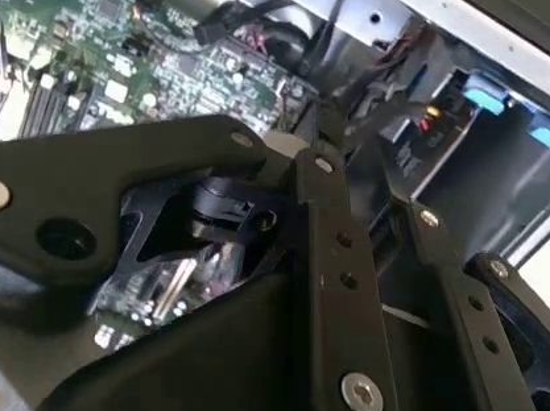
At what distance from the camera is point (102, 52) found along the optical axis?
1.151ft

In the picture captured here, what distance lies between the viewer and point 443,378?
0.079 metres

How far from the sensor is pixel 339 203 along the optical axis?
0.105 metres

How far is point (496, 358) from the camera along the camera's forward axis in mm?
78

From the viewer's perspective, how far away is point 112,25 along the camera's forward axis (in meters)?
0.340

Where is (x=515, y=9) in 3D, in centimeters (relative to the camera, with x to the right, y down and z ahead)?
(7.9, -6.4, 16.0)

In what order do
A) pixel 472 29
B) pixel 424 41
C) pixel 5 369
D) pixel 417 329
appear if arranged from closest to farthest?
pixel 5 369 → pixel 417 329 → pixel 472 29 → pixel 424 41

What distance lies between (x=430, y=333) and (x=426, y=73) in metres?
0.157

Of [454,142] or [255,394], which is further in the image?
[454,142]

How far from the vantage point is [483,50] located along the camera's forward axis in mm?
169

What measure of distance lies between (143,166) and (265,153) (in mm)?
30

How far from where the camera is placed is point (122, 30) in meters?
0.341

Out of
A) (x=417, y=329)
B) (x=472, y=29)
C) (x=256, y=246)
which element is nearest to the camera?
(x=417, y=329)

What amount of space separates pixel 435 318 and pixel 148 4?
0.287m

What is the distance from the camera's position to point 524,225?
221 mm

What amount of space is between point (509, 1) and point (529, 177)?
4.11 inches

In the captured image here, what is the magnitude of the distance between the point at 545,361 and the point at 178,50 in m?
0.301

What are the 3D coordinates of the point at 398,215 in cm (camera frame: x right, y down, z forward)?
(2.9, 0.2, 12.0)

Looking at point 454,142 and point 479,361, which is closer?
point 479,361

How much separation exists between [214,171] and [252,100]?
0.257 metres

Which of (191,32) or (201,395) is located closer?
(201,395)

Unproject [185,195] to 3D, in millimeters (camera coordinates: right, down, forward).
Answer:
(-17, -2, 105)

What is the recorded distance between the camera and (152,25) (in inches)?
13.23
